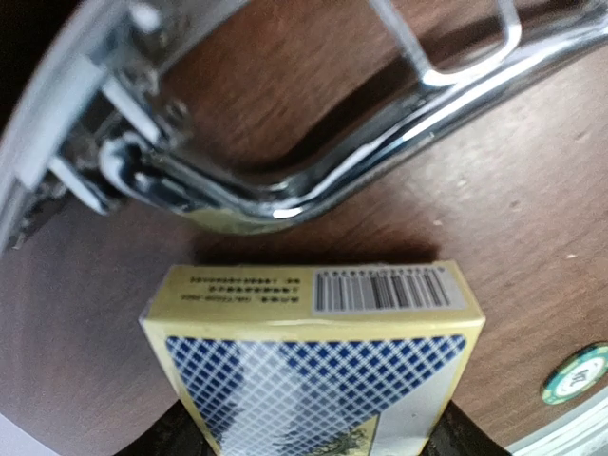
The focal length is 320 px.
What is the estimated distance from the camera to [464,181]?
63 mm

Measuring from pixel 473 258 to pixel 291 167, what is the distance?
50 mm

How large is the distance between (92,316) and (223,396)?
0.062m

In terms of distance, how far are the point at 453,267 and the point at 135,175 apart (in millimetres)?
63

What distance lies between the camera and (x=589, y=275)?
0.246ft

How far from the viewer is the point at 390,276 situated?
0.063 m

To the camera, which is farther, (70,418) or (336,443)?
(70,418)

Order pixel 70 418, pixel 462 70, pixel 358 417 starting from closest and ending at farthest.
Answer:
pixel 462 70 → pixel 358 417 → pixel 70 418

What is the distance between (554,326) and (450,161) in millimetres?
75

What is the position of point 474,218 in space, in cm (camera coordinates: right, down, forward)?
(3.7, -0.5, 6.7)

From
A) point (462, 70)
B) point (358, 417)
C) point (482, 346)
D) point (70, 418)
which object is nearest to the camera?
point (462, 70)

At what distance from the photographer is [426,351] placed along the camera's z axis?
5.5 cm

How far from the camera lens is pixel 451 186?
64 mm

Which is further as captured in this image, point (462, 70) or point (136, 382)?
point (136, 382)

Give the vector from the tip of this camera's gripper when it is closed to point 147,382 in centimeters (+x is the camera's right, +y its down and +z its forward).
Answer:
(-6.6, 0.4, 1.2)

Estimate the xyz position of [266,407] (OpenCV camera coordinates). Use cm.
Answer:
(-1.0, 3.7, 6.3)

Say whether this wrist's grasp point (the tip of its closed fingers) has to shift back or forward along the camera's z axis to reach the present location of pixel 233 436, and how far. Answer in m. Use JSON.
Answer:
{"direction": "back", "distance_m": 0.022}

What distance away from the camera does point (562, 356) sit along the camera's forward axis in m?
0.094

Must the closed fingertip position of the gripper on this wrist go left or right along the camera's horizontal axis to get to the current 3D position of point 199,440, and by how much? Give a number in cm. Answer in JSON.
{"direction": "left", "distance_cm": 3.3}

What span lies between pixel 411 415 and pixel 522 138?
0.069 meters

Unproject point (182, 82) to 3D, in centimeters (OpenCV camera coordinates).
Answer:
(-2.5, -3.0, 5.4)

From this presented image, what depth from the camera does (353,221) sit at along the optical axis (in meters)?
0.069

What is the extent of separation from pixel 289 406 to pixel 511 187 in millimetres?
70

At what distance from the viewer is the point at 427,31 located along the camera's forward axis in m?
0.048

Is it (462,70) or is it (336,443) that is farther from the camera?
(336,443)

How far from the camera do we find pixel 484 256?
72 mm

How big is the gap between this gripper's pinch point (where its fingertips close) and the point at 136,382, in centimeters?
7.3
